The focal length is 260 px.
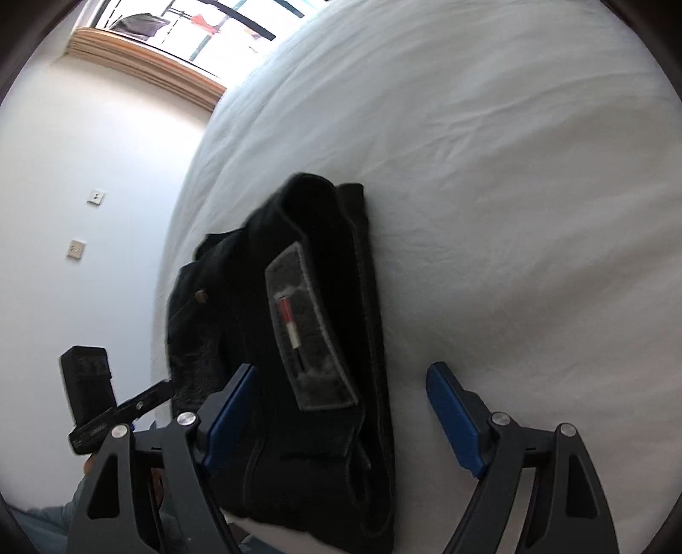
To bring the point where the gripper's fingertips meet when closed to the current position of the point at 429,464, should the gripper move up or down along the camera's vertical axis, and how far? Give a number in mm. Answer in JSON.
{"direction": "down", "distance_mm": 39}

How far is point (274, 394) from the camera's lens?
0.135 m

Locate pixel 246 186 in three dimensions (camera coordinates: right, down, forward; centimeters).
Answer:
(-10.9, -12.4, 27.0)

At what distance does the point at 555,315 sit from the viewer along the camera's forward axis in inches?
3.04

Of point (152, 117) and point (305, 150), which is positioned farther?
point (152, 117)

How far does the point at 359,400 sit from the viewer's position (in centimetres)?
11.0

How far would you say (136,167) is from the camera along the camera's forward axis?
108.2 cm

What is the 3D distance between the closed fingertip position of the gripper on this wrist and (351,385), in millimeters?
20

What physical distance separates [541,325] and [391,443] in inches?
3.31

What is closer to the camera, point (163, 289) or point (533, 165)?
point (533, 165)

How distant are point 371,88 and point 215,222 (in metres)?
0.242

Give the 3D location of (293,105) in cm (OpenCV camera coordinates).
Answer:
(-5.9, -23.6, 26.4)

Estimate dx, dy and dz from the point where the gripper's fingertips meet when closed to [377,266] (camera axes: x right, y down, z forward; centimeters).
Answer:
(1.8, -5.1, 0.8)

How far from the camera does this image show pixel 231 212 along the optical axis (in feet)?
0.906

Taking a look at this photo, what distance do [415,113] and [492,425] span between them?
18.1 centimetres

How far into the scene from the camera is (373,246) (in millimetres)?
141

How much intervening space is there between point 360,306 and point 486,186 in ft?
0.281

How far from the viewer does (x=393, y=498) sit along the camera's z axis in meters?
0.094

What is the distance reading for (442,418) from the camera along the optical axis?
88 millimetres

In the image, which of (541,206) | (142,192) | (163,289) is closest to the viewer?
(541,206)

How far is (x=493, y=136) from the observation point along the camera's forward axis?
0.104 m

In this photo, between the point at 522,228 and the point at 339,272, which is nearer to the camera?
the point at 522,228

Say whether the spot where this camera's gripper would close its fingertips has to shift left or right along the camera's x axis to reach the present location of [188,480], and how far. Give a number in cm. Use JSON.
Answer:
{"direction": "left", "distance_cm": 3.9}

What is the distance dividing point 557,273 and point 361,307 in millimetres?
89

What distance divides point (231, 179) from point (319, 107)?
158 millimetres

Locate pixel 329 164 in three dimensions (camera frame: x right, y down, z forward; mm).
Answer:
(-9, -98, 183)

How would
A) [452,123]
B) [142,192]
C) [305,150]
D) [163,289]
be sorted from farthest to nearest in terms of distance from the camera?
[142,192]
[163,289]
[305,150]
[452,123]
